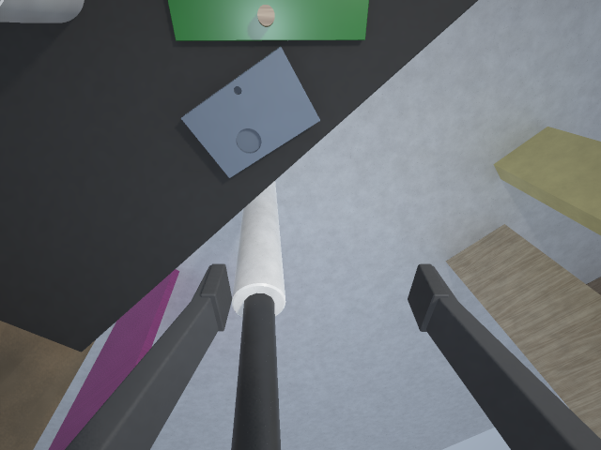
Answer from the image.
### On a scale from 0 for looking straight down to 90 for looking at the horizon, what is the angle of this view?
33°

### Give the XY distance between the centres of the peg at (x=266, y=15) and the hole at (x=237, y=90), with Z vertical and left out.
2.9 inches

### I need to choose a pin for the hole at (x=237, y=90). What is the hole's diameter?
0.3 inches

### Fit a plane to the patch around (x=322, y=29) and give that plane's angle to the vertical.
90°

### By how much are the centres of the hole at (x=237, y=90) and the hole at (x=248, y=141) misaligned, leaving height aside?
2.1 inches

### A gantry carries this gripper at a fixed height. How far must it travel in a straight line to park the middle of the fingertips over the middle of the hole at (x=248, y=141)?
1.7 inches

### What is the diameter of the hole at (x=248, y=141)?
1.1 inches

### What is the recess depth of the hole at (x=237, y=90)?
0.4 inches

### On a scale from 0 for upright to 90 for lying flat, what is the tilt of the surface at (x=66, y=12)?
3°

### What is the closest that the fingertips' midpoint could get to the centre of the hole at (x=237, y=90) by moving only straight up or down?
3.0 inches

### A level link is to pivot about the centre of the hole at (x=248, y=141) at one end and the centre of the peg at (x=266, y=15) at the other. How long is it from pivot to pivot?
4.8 inches

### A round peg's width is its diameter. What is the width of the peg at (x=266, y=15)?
0.6 inches

